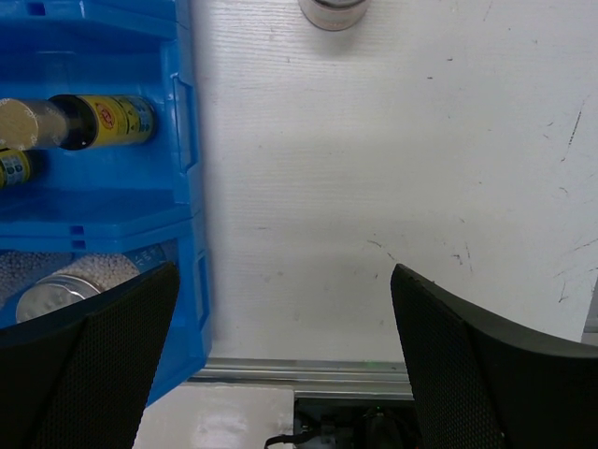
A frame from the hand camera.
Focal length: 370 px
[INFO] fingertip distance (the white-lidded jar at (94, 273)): 16.8 centimeters
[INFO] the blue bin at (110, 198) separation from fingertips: 24.9 centimeters
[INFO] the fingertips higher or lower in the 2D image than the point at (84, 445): higher
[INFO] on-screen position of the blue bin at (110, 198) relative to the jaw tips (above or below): above
